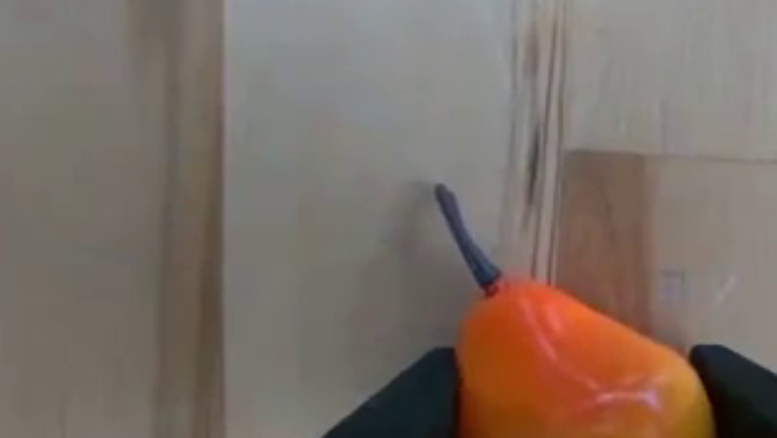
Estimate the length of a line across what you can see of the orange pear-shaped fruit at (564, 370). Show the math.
Physical size ≈ 2.5 cm
Endpoints: (461, 379), (686, 360)
Size in pixels = sqrt((686 - 461)^2 + (379 - 360)^2) = 226 px
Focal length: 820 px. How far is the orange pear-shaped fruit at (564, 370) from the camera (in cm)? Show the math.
Depth = focal length * physical size / size in pixels = 820 * 2.5 / 226 = 9.1 cm
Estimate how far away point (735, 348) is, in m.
0.110
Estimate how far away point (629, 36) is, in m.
0.103
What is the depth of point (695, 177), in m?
0.106
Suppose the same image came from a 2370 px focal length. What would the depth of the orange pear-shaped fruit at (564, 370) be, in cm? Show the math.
Depth = focal length * physical size / size in pixels = 2370 * 2.5 / 226 = 26.2 cm
